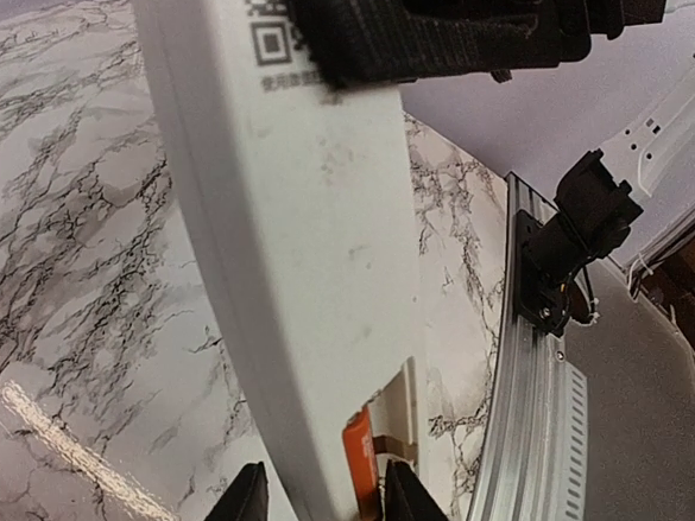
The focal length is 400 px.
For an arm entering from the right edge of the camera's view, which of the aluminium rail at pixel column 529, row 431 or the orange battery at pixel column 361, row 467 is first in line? the aluminium rail
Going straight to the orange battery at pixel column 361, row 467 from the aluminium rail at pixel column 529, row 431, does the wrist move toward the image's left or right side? left
